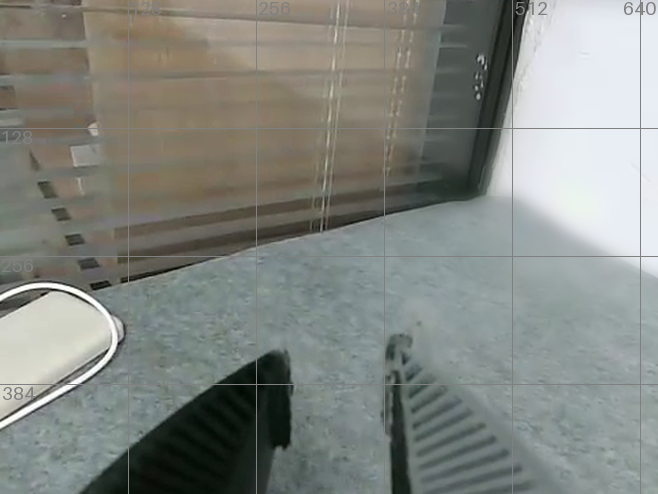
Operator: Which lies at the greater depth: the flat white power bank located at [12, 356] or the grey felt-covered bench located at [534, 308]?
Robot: The grey felt-covered bench.
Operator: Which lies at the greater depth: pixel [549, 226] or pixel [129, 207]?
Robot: Pixel [549, 226].
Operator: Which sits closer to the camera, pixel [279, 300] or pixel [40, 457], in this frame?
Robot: Pixel [40, 457].
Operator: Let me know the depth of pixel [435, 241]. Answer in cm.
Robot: Roughly 54.0 cm.
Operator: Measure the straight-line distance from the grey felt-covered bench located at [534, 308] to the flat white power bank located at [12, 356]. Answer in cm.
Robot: Roughly 35.1 cm.
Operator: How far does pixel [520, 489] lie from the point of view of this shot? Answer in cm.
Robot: Roughly 9.0 cm.
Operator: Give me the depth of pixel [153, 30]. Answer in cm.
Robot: Roughly 43.5 cm.
